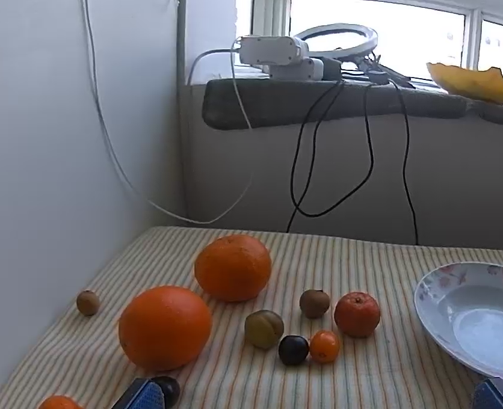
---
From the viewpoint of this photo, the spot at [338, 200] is 593 mm away.
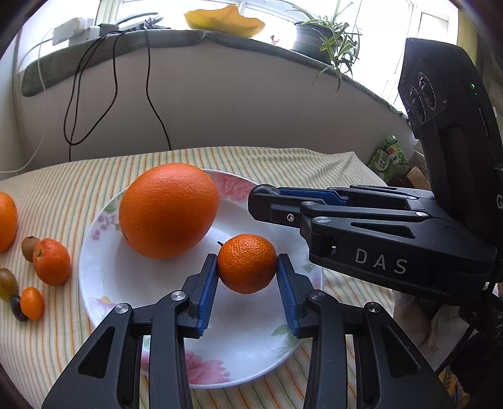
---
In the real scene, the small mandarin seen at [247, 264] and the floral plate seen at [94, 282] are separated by 102 mm, point to point.
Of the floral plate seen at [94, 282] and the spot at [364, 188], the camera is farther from the spot at [364, 188].
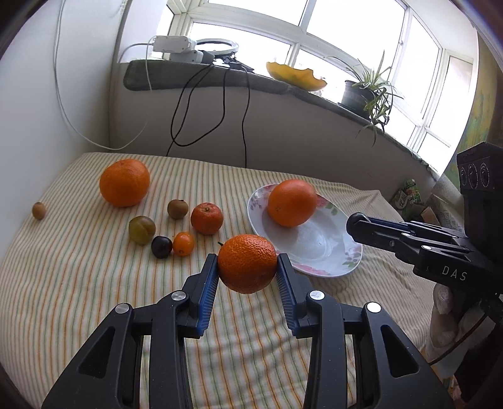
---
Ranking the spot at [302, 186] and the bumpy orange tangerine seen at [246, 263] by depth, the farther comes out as the spot at [302, 186].
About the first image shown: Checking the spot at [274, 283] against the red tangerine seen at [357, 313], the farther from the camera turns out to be the spot at [274, 283].
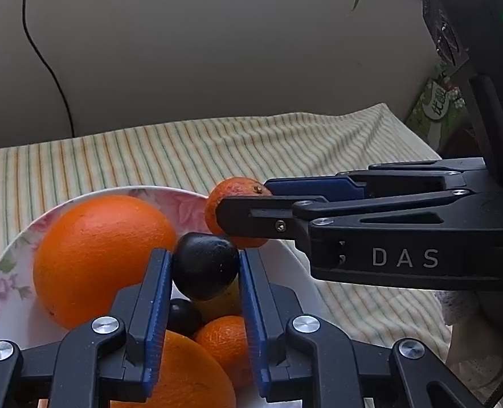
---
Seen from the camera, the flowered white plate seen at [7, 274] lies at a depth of 146 mm.
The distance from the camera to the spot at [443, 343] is 222 mm.
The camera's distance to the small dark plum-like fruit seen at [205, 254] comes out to 116 mm.
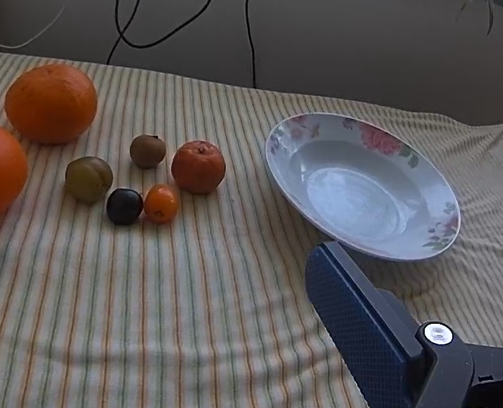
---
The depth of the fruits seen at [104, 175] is 271 mm.
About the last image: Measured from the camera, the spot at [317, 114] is 384 mm away.
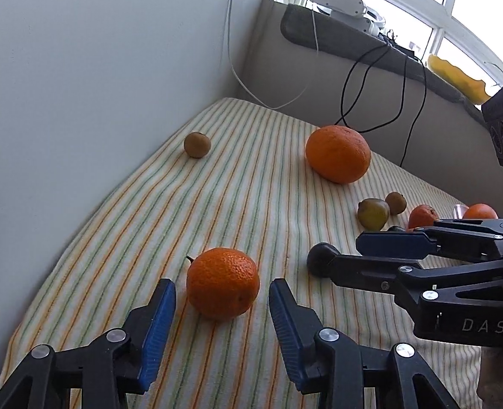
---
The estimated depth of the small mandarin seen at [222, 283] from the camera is 114 mm.
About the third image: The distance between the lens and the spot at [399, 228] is 134 mm.
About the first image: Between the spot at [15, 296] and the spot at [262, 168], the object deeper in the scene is the spot at [262, 168].
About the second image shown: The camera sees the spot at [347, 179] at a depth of 309 mm.
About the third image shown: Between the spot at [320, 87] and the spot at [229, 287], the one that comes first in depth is the spot at [229, 287].
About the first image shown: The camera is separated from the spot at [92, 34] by 369 mm.
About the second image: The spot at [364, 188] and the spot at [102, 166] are 300 mm apart.
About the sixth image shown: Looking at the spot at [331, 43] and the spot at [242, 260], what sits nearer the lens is the spot at [242, 260].
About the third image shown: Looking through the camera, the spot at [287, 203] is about 241 mm away.
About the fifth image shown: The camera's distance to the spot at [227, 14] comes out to 539 mm.
